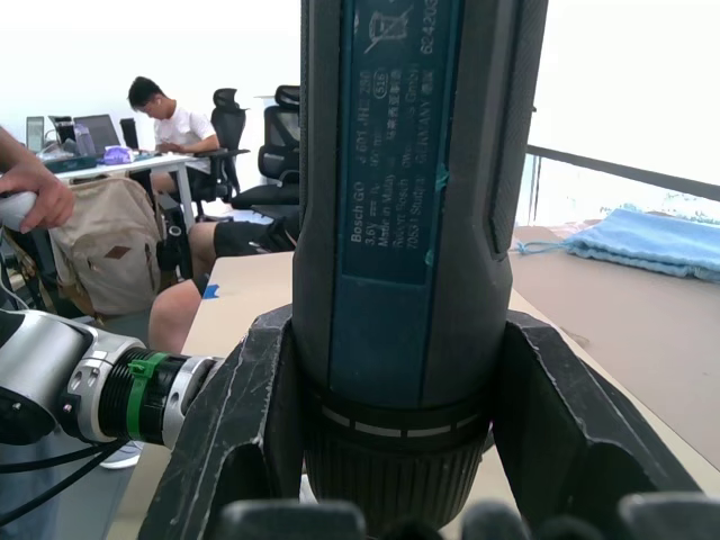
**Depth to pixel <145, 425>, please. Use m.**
0.260

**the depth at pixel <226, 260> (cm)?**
67.8

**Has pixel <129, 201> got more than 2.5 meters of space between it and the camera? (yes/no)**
no

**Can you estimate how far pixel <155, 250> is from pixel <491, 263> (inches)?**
53.6

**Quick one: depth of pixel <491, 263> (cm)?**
6.6

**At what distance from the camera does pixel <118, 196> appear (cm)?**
119.7

